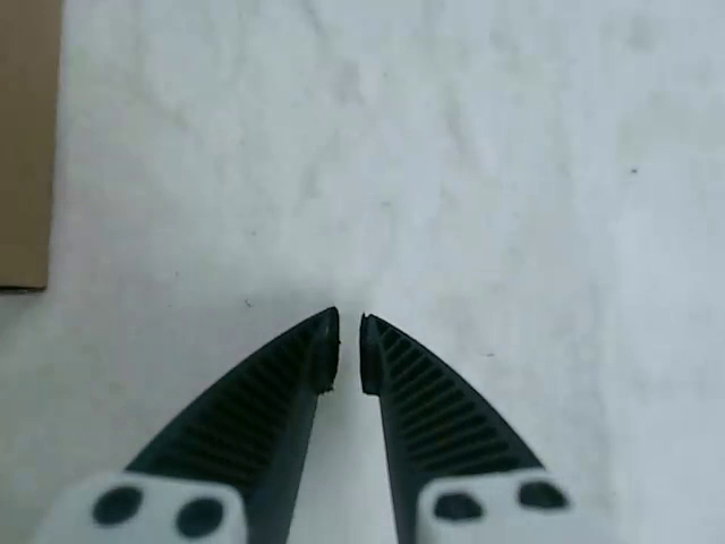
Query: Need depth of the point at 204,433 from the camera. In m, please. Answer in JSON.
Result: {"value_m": 0.093}
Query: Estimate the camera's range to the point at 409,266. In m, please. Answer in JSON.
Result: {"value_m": 0.173}
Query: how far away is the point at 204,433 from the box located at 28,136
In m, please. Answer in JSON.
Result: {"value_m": 0.118}
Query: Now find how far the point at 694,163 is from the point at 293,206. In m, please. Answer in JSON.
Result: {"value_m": 0.140}
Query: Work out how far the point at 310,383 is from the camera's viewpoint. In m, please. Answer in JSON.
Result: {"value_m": 0.119}
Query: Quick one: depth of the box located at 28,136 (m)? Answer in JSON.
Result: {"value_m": 0.153}
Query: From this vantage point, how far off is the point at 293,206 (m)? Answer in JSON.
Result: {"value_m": 0.172}
